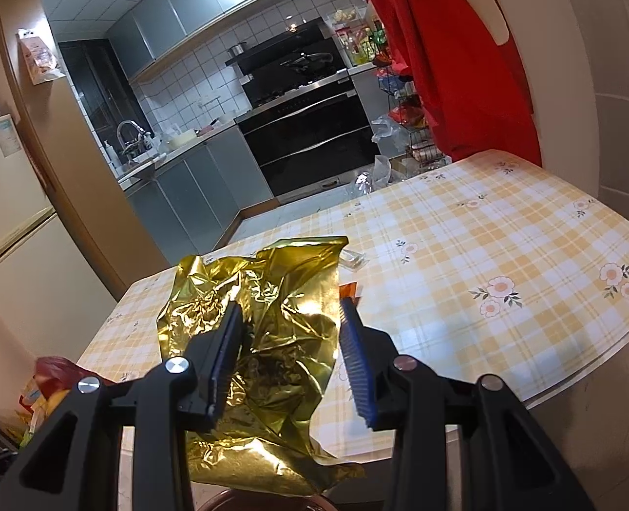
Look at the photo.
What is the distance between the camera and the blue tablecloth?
The camera can't see the blue tablecloth from here.

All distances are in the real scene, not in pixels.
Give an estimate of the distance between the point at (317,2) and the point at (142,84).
roughly 6.1 ft

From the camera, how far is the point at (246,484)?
roughly 0.3 ft

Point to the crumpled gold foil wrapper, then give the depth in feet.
(260,322), 0.4 ft

